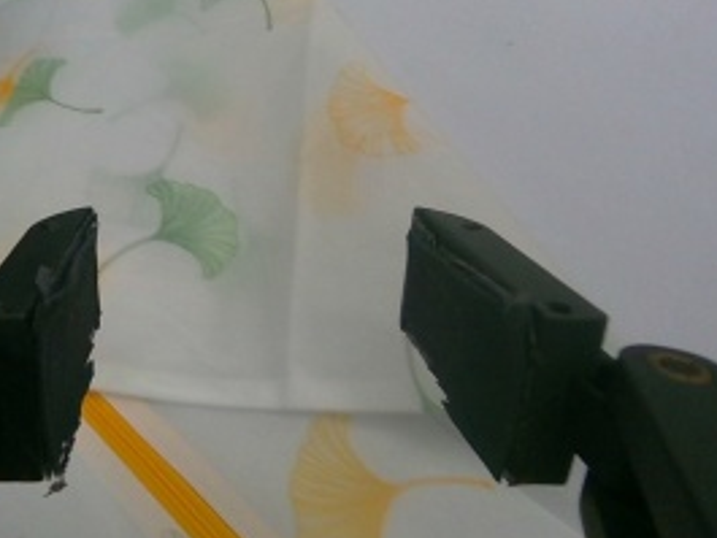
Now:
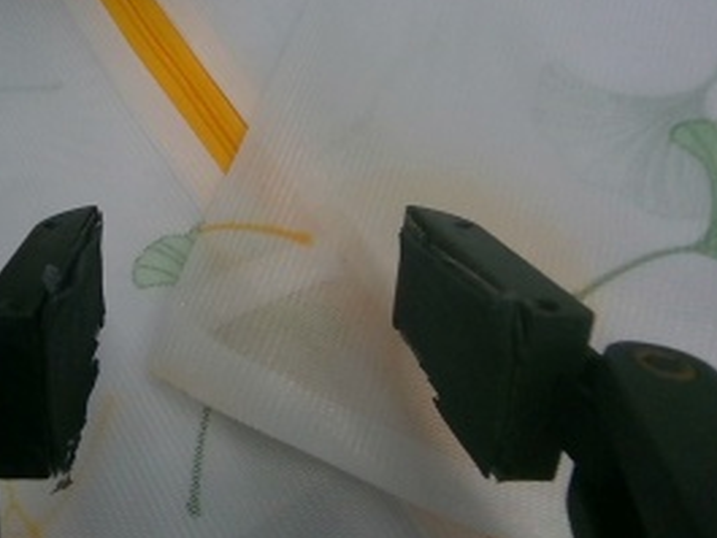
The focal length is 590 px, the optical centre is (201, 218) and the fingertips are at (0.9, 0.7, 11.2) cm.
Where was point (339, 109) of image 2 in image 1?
out of view
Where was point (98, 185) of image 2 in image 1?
out of view
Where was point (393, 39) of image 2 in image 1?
[20, 173]
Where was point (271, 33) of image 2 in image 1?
out of view
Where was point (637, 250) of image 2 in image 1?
[130, 245]
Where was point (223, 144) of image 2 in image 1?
out of view
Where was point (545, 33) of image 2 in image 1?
[94, 155]
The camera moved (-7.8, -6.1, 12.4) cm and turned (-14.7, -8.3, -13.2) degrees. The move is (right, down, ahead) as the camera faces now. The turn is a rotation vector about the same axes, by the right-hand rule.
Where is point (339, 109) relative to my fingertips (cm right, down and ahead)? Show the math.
In image 1: out of view, so can't triangulate
Depth: about 14.1 cm
Right of the camera = (x - centre x) * depth / focal length = (339 - 201) * 14.1 / 590 = 3.3 cm
Down from the camera = (y - centre y) * depth / focal length = (109 - 218) * 14.1 / 590 = -2.6 cm
From the fingertips = (right, down, depth) - fingertips = (3.3, -2.6, 14.1) - (0.9, 0.7, 11.2) = (2.4, -3.3, 2.9) cm
Is that point where the fingertips would close? no
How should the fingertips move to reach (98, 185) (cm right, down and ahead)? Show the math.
In image 1: out of view, so can't triangulate
Depth: about 14.1 cm
Right of the camera = (x - centre x) * depth / focal length = (98 - 201) * 14.1 / 590 = -2.5 cm
Down from the camera = (y - centre y) * depth / focal length = (185 - 218) * 14.1 / 590 = -0.8 cm
From the fingertips = (right, down, depth) - fingertips = (-2.5, -0.8, 14.1) - (0.9, 0.7, 11.2) = (-3.4, -1.5, 2.9) cm
Is that point where the fingertips would close? no
